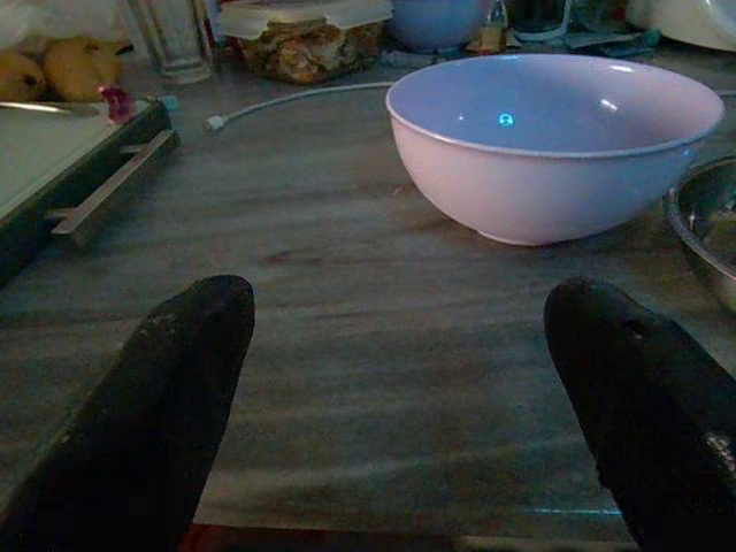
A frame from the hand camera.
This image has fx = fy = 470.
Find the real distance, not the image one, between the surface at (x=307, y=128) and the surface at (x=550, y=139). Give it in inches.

The direct distance between the surface at (x=307, y=128) and the surface at (x=550, y=139) works out to 7.1 in.

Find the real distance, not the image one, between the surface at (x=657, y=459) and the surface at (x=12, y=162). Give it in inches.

The direct distance between the surface at (x=657, y=459) and the surface at (x=12, y=162) works out to 13.4 in.

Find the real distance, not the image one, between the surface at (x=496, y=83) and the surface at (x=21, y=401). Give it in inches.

The direct distance between the surface at (x=496, y=83) and the surface at (x=21, y=401) works out to 10.4 in.

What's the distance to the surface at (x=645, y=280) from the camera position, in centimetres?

The distance from the camera to the surface at (x=645, y=280) is 19.4 cm.

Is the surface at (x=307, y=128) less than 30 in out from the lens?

yes

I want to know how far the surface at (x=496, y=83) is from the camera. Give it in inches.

The surface at (x=496, y=83) appears at a camera distance of 10.1 in.

